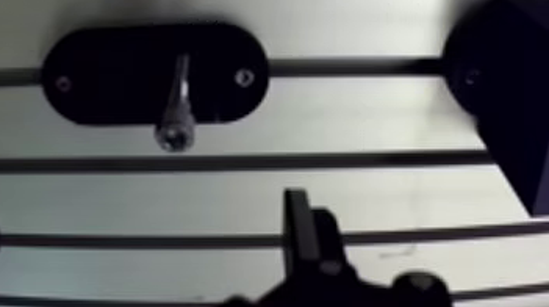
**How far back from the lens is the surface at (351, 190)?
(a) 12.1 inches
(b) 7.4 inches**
a

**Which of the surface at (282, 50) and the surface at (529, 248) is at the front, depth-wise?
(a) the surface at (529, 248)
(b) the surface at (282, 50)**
b

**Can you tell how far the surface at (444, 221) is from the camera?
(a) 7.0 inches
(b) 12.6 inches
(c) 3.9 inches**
b

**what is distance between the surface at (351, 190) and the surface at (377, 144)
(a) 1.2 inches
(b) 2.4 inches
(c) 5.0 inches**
a

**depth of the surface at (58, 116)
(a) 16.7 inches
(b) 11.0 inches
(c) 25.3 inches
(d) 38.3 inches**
b

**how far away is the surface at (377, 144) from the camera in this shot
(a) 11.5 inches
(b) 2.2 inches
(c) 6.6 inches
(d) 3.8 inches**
a

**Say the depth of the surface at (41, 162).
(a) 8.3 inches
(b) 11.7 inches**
b

